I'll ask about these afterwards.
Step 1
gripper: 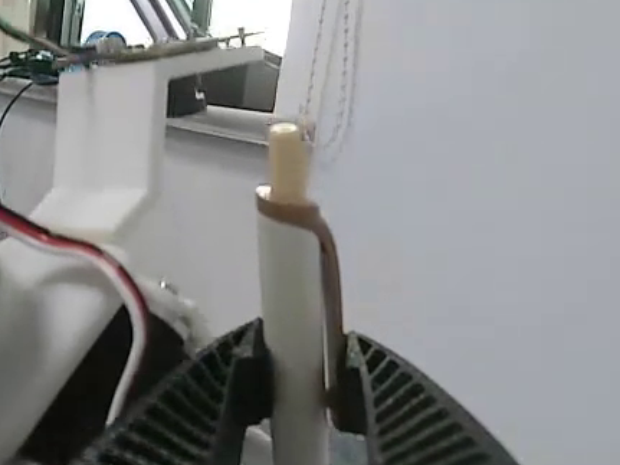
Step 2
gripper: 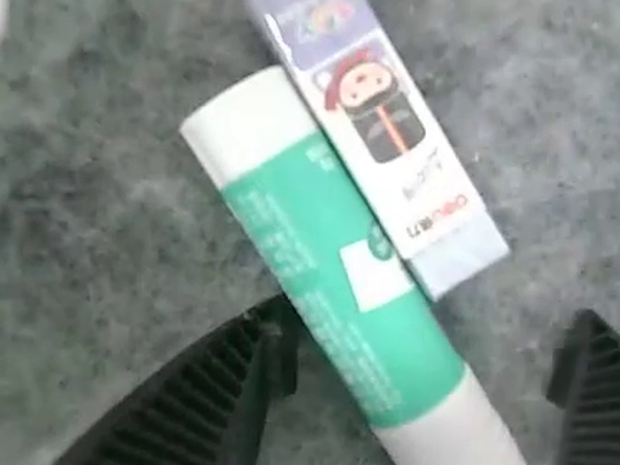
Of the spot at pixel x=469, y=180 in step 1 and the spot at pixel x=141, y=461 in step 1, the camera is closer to the spot at pixel x=141, y=461 in step 1.
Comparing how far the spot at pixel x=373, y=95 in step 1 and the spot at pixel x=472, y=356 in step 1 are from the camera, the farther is the spot at pixel x=373, y=95 in step 1.
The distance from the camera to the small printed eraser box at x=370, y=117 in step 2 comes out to 10.7cm.
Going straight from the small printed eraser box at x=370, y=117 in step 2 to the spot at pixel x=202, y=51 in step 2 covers 3.4cm.
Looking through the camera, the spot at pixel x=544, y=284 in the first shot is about 47.2cm away.
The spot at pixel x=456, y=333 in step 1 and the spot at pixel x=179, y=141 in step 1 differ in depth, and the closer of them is the spot at pixel x=456, y=333 in step 1.
